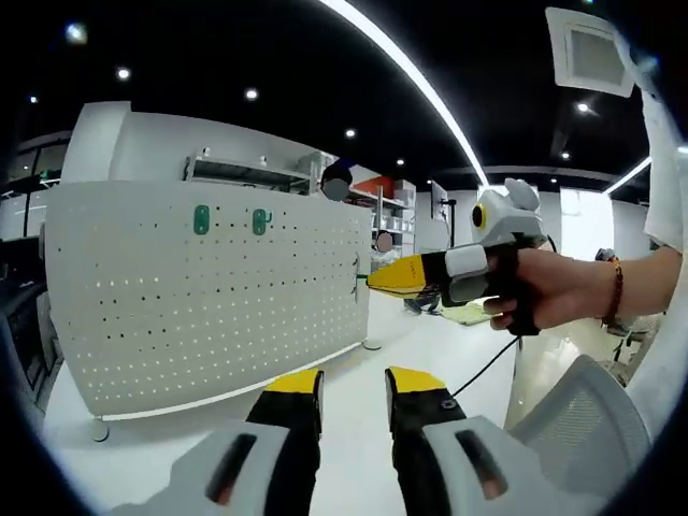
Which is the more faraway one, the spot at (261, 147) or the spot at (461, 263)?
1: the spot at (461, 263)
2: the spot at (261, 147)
2: the spot at (261, 147)

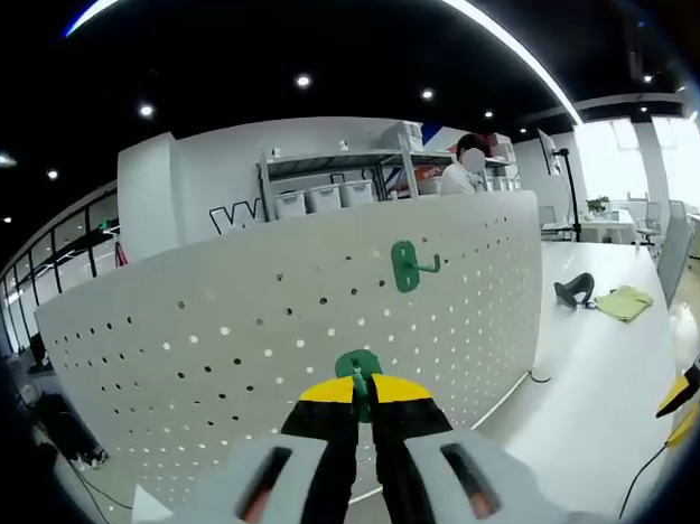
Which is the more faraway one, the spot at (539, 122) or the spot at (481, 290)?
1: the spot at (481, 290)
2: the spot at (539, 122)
2: the spot at (539, 122)

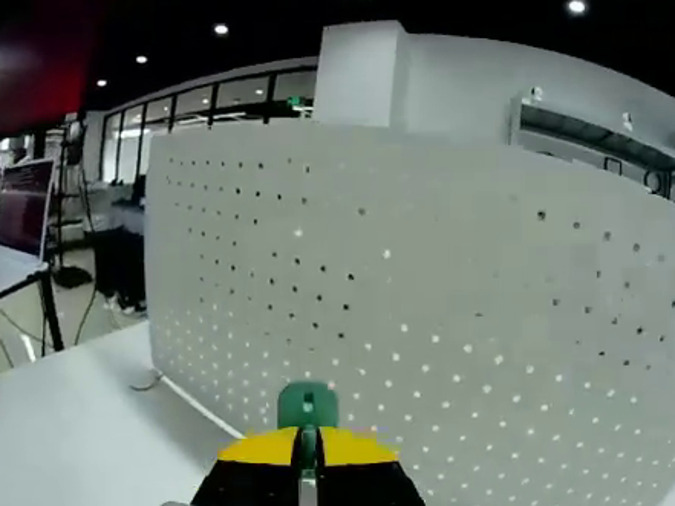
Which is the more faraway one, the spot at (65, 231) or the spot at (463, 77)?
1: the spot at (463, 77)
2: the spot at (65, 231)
2: the spot at (65, 231)

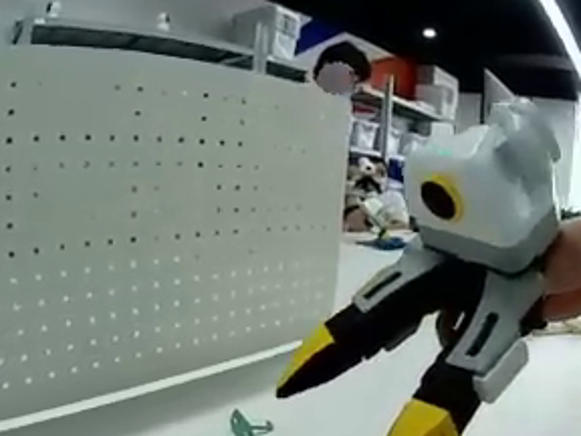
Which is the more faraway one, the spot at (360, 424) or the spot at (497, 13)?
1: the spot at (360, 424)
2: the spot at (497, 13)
2: the spot at (497, 13)

